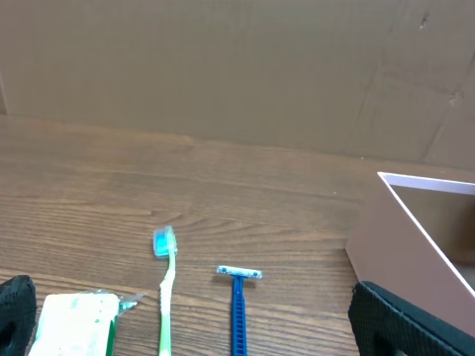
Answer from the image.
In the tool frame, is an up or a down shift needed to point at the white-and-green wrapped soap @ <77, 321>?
You'd move down.
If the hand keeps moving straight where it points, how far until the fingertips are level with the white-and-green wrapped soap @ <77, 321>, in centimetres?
The white-and-green wrapped soap @ <77, 321>: 9.4 cm.
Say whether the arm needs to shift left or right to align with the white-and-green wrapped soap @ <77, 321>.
left
